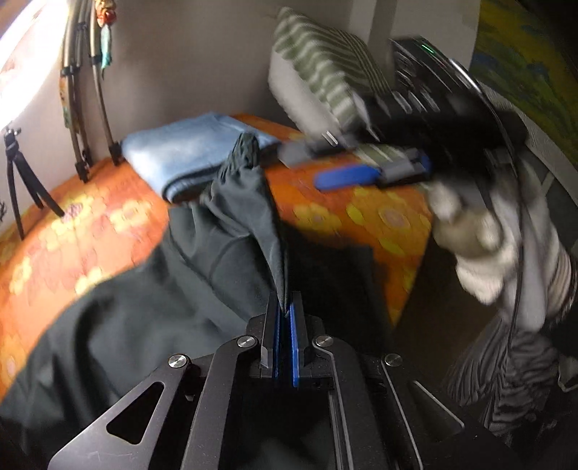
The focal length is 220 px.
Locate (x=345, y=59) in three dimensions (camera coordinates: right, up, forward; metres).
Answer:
(0.200, 0.588, 0.528)

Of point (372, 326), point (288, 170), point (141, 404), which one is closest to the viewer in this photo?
point (141, 404)

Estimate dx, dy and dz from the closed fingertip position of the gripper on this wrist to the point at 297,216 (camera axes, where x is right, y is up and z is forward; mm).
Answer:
(18, 68, 180)

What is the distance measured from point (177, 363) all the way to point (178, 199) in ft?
0.89

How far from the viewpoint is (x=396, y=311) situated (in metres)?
0.22

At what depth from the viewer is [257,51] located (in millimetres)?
504

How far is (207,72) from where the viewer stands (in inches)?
17.98

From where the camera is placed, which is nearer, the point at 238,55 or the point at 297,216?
the point at 297,216

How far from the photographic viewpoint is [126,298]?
166 millimetres

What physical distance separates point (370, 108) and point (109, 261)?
304 mm

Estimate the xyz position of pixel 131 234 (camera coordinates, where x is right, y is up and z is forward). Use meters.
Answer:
(-0.204, 0.007, 0.246)

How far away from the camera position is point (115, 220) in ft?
0.84

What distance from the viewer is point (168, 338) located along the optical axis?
144 millimetres

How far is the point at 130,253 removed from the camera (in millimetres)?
226

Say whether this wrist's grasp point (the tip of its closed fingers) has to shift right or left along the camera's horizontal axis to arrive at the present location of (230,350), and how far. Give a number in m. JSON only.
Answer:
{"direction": "left", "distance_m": 0.019}

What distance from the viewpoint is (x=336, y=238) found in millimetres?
287

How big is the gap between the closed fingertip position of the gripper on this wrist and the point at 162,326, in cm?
10.8

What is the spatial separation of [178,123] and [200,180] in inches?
9.29

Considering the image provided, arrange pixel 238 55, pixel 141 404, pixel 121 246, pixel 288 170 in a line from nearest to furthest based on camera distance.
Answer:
1. pixel 141 404
2. pixel 121 246
3. pixel 288 170
4. pixel 238 55

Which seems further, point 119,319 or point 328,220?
point 328,220

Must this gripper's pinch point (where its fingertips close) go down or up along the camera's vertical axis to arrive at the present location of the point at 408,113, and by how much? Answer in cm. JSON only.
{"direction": "up", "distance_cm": 10.4}

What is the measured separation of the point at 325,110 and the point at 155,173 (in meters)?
0.47

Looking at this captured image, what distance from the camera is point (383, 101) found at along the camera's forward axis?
96mm

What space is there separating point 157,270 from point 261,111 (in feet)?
2.26

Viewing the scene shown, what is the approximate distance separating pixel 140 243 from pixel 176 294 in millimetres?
117

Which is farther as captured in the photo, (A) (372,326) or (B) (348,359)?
(A) (372,326)

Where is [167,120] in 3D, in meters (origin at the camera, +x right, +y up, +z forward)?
(-0.318, 0.322, 0.476)
